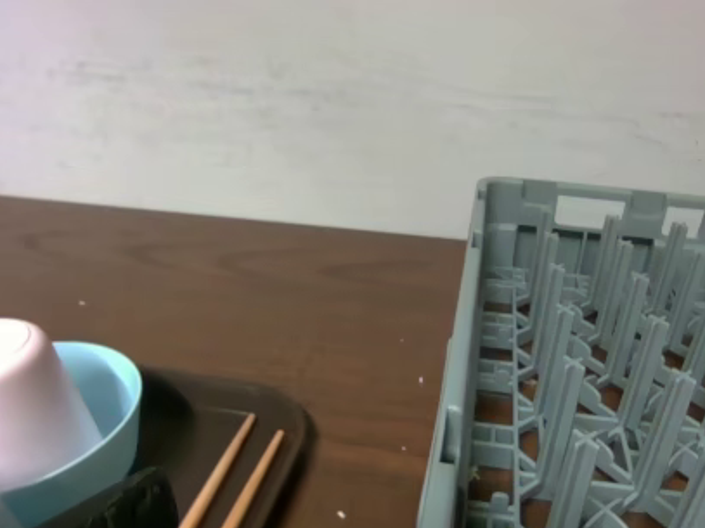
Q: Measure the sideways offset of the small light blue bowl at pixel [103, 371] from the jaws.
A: Probably 189 mm to the left.
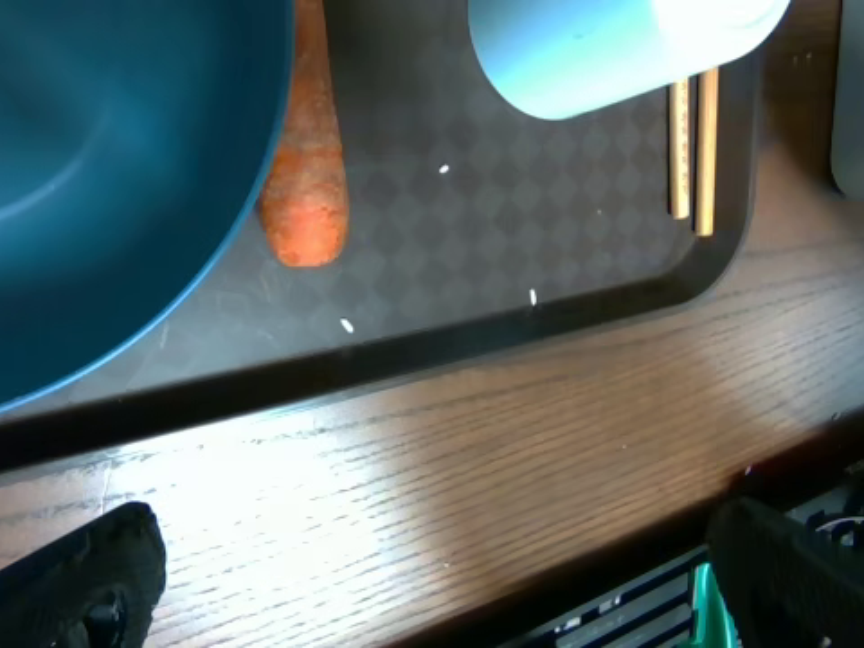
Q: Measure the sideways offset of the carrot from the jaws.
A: Probably 37 mm to the left.
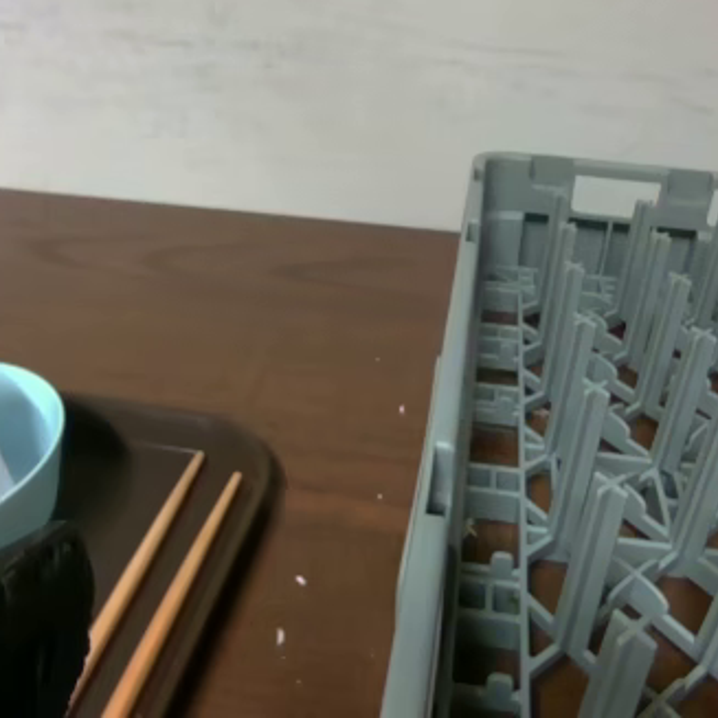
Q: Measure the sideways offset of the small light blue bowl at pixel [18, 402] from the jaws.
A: Probably 177 mm to the left.
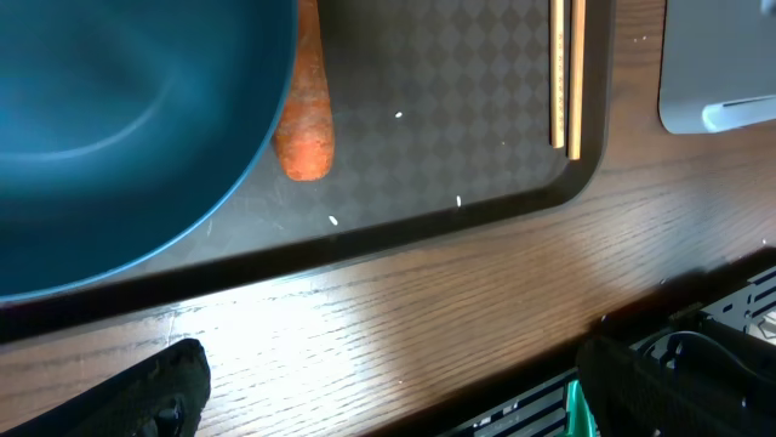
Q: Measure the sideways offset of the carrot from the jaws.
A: Probably 37 mm to the left.
